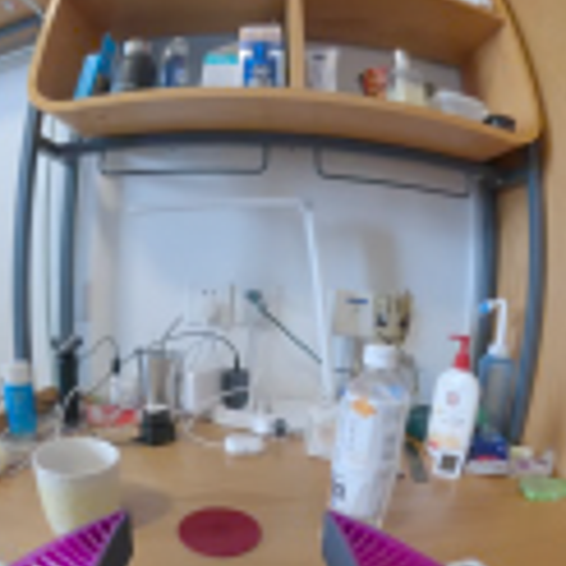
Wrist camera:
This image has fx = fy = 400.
From the viewpoint of this photo, the surface at (117, 29) is 64.7 centimeters away.
Between the surface at (407, 292) and the surface at (283, 43), the lens is nearest to the surface at (283, 43).
The distance separating the surface at (195, 98) and the surface at (163, 108) is roughly 6.2 centimeters.
Seen from the camera, the surface at (536, 278) lies at a depth of 56.3 centimeters.
Seen from the camera, the surface at (163, 108) lies at a depth of 53.1 centimeters.
The surface at (195, 98) has a depth from the camera of 50.1 centimeters.
